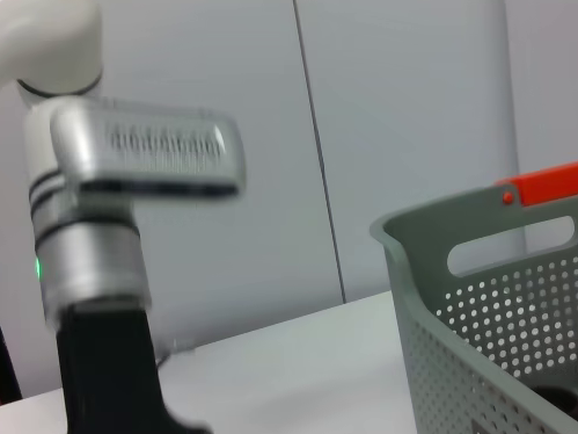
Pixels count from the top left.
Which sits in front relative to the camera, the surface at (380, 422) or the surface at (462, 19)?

the surface at (380, 422)

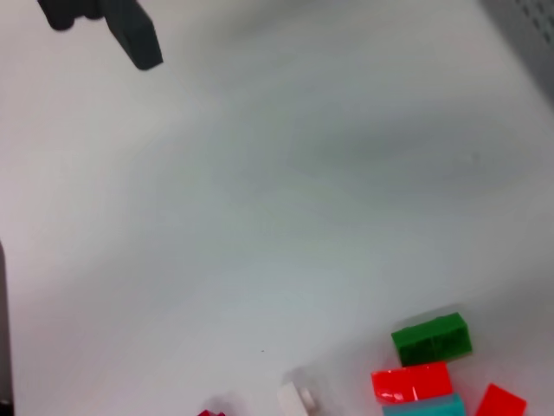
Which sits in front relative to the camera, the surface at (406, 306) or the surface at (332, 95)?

the surface at (406, 306)

